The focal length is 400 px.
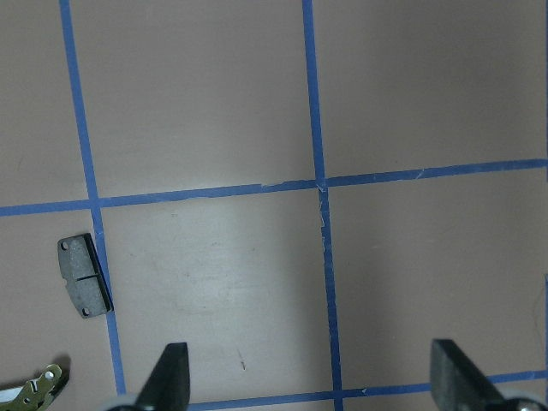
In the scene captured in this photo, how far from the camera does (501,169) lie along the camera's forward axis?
1.383 ft

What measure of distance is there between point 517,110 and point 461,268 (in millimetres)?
176

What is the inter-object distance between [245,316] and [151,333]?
4.27 inches

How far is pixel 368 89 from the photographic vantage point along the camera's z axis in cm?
40.5

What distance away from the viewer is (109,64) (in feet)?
1.31

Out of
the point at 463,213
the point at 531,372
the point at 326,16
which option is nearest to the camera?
the point at 326,16

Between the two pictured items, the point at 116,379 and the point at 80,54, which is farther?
the point at 116,379

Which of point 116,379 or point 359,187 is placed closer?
point 359,187

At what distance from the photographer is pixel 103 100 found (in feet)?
1.33

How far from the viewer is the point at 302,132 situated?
415mm

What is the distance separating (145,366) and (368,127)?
36.5 centimetres

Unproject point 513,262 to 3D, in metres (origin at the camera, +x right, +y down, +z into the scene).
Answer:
(0.257, 0.062, 0.443)

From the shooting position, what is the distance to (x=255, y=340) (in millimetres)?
455

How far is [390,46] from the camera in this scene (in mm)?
398

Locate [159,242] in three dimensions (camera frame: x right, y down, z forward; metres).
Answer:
(-0.131, 0.039, 0.433)

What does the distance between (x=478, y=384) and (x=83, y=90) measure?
1.388 feet

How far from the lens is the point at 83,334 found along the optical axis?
1.477ft

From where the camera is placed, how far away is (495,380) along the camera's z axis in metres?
0.47

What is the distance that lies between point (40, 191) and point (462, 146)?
0.45m

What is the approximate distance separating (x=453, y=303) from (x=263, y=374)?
9.11 inches

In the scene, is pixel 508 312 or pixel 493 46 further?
pixel 508 312

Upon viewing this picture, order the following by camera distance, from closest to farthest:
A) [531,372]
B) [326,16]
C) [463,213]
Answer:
1. [326,16]
2. [463,213]
3. [531,372]

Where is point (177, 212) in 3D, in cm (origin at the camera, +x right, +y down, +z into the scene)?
(-11.0, 0.7, 42.7)
